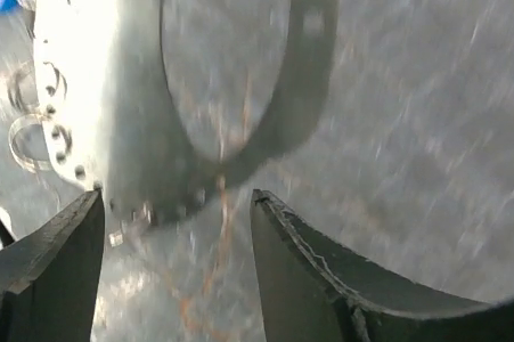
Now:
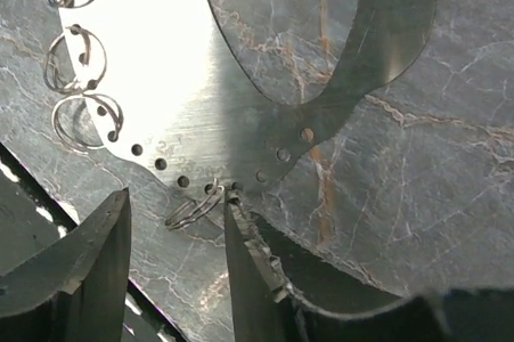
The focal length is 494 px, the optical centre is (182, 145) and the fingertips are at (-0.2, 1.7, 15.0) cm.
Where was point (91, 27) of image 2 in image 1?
[61, 67]
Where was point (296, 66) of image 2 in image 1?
[220, 129]
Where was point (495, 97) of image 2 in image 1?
[352, 179]
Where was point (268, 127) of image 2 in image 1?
[192, 172]
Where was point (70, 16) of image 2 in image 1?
[43, 51]
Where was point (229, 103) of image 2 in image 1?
[165, 148]
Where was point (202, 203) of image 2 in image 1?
[126, 225]
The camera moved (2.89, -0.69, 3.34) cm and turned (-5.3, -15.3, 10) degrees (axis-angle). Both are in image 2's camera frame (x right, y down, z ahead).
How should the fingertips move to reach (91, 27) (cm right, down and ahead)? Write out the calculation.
Match in image 1: (61, 67)
Lens distortion: small
Corrected for the turn = (61, 67) rotated by (5.3, 15.3, -10) degrees = (178, 33)
Disparity in x = 178 - 91 = 87 px
Pixels from centre = 178 - 182 = -4 px
Depth = (focal length * move right - pixels from centre * move ahead) / disparity = (494 * 2.89 - (-4) * 3.34) / 87 = (1427.66 - (-13.36)) / 87 = 1441.02 / 87 = 16.6 cm
Right of the camera = (x - centre x) * depth / focal length = (91 - 182) * 16.6 / 494 = -3.1 cm
Down from the camera = (y - centre y) * depth / focal length = (27 - 145) * 16.6 / 494 = -4.0 cm
Offset = (right, down, depth) - fingertips = (-3.1, -4.0, 16.6) - (-0.2, 1.7, 15.0) = (-2.9, -5.7, 1.6) cm
Is that point where the fingertips would close? no
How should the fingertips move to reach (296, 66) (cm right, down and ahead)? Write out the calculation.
Match in image 1: (220, 129)
Lens distortion: small
Corrected for the turn = (220, 129) rotated by (5.3, 15.3, -10) degrees = (351, 62)
Disparity in x = 351 - 296 = 55 px
Pixels from centre = 351 - 182 = 169 px
Depth = (focal length * move right - pixels from centre * move ahead) / disparity = (494 * 2.89 - 169 * 3.34) / 55 = (1427.66 - 564.46) / 55 = 863.2 / 55 = 15.7 cm
Right of the camera = (x - centre x) * depth / focal length = (296 - 182) * 15.7 / 494 = 3.6 cm
Down from the camera = (y - centre y) * depth / focal length = (66 - 145) * 15.7 / 494 = -2.5 cm
Offset = (right, down, depth) - fingertips = (3.6, -2.5, 15.7) - (-0.2, 1.7, 15.0) = (3.8, -4.2, 0.7) cm
Is that point where the fingertips would close? no
